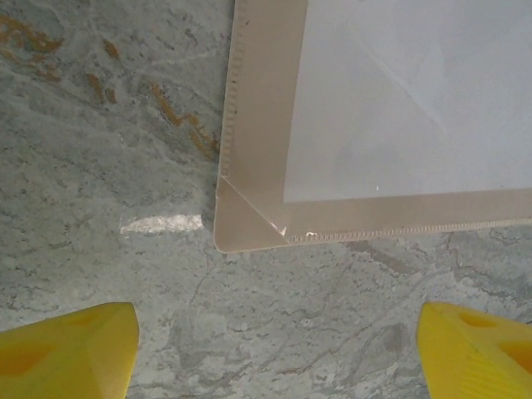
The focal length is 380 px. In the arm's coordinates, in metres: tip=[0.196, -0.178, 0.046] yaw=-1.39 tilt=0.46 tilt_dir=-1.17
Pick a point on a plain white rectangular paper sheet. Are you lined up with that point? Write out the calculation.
Plain white rectangular paper sheet: at (438, 77)
Going straight down, the gripper lands at: (229, 255)
Error right in the image ≈ 0.079 m
Error up in the image ≈ 0.052 m
Image right, in the arm's axes = (cos(yaw), sin(yaw)) = (cos(-1.39), sin(-1.39)) = (0.180, -0.984)
Image up, in the arm's axes = (-sin(yaw), cos(yaw)) = (0.984, 0.180)
Move = error right × image right + error up × image up = 0.079 × (0.180, -0.984) + 0.052 × (0.984, 0.180) = (0.065, -0.068) m
Target = tip + move = (0.196, -0.178) + (0.065, -0.068) = (0.261, -0.246) m
Distance to move = √(0.065² + (-0.068)²) = 0.094 m
Lined up (within 0.02 m)? 0.094 ≥ 0.02, so no
